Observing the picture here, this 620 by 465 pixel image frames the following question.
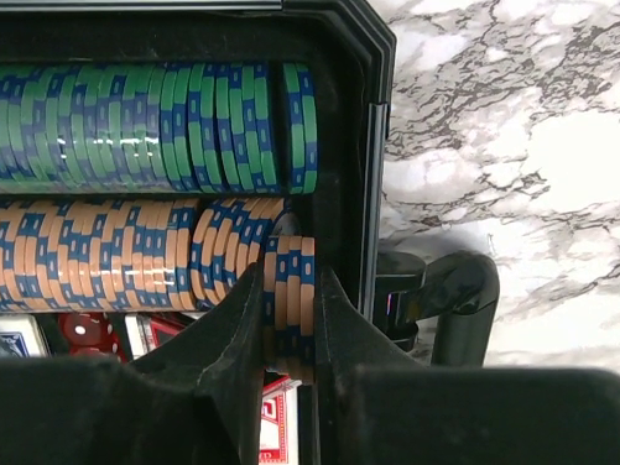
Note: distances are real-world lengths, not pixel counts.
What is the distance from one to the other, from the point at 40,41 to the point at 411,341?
0.480ft

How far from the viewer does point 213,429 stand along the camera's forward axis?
0.06 meters

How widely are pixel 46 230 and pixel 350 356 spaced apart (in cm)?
11.7

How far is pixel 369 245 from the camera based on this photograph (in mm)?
141

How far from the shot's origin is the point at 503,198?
19.1 centimetres

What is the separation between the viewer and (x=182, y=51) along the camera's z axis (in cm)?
12.8

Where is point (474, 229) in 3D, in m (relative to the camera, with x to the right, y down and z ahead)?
(0.068, -0.001, 0.198)

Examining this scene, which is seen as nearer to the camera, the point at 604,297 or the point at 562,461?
the point at 562,461

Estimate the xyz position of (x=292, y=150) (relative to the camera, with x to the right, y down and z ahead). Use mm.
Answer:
(-5, -22, 129)

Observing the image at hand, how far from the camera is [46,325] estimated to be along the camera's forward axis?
0.19m

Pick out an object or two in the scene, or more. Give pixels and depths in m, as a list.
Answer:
- case handle (447, 303): 0.177 m
- red card deck (276, 426): 0.215 m

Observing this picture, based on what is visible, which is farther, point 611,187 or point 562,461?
point 611,187

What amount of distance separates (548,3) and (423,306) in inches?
4.33

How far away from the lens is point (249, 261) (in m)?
0.15

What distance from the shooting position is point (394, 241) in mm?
201

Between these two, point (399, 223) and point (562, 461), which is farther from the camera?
point (399, 223)

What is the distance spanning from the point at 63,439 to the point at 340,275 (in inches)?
5.07

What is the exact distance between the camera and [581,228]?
0.651 ft
